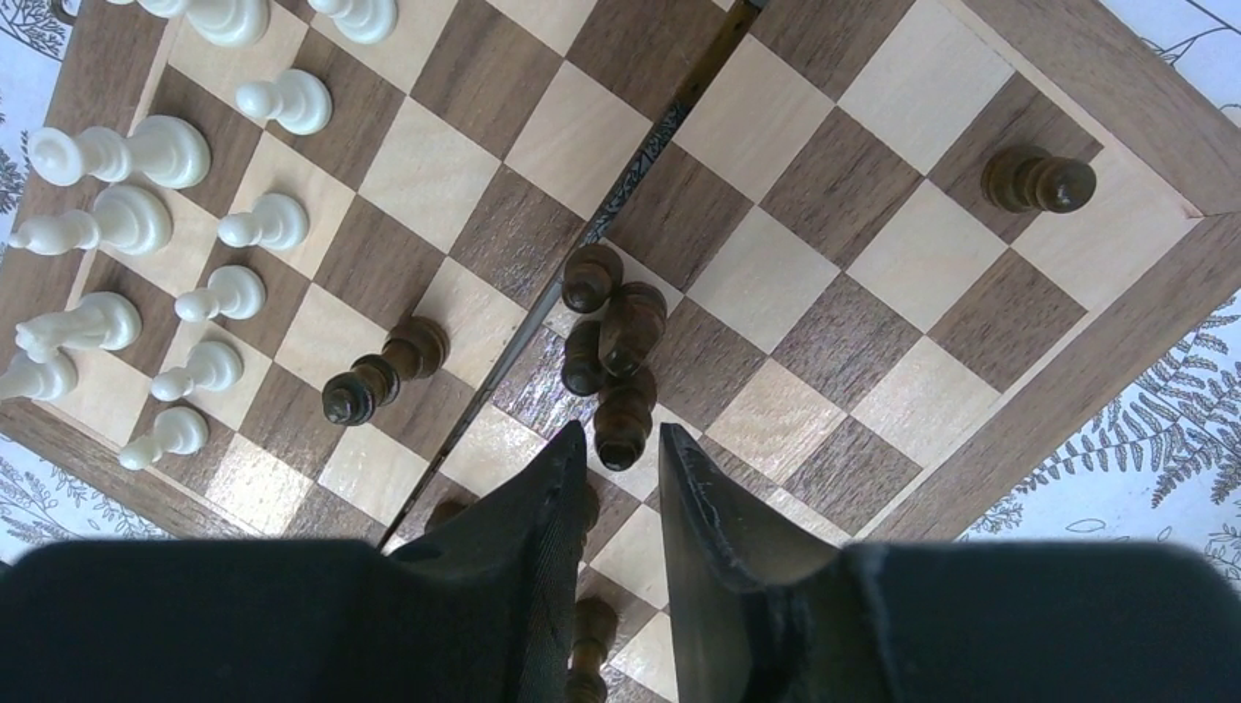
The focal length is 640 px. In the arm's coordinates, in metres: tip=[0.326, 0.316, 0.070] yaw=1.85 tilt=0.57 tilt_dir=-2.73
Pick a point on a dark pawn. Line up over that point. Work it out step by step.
Dark pawn: pixel (359, 388)
Going straight down, the gripper lands at: (623, 435)
Offset right in the picture ~ -0.060 m
Offset up in the picture ~ 0.013 m
Picture right, in the arm's axes = (cos(yaw), sin(yaw)) = (cos(1.85), sin(1.85)) = (-0.276, 0.961)
Picture up, in the arm's axes = (-sin(yaw), cos(yaw)) = (-0.961, -0.276)
Move = offset right * picture right + offset up * picture up = -0.060 * (-0.276, 0.961) + 0.013 * (-0.961, -0.276) = (0.004, -0.061) m
New position = tip + move = (0.326, 0.316) + (0.004, -0.061) = (0.330, 0.255) m
Distance to move = sqrt(0.004**2 + (-0.061)**2) = 0.061 m
Already lined up (within 0.02 m)? 0.061 >= 0.02, so no
